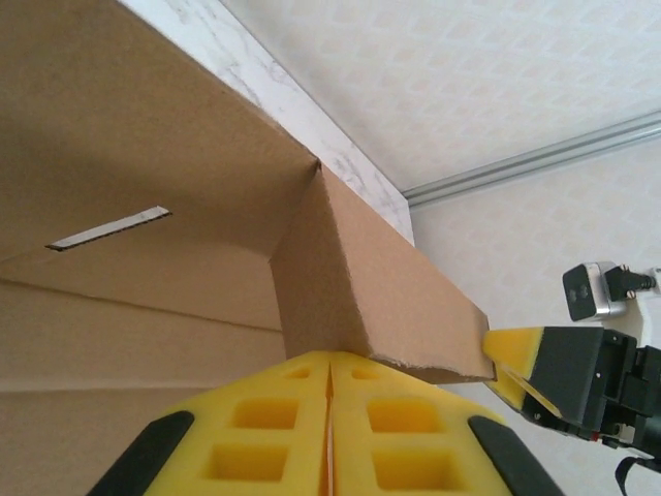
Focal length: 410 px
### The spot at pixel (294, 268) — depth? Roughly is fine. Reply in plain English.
The depth of the spot at pixel (294, 268) is 12cm.

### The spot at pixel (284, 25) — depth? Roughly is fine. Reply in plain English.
The depth of the spot at pixel (284, 25) is 46cm.

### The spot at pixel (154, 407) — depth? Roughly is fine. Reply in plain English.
The depth of the spot at pixel (154, 407) is 23cm.

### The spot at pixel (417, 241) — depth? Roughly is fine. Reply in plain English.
The depth of the spot at pixel (417, 241) is 86cm.

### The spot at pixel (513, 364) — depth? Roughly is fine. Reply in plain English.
The depth of the spot at pixel (513, 364) is 25cm.

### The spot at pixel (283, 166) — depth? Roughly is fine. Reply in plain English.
The depth of the spot at pixel (283, 166) is 11cm.

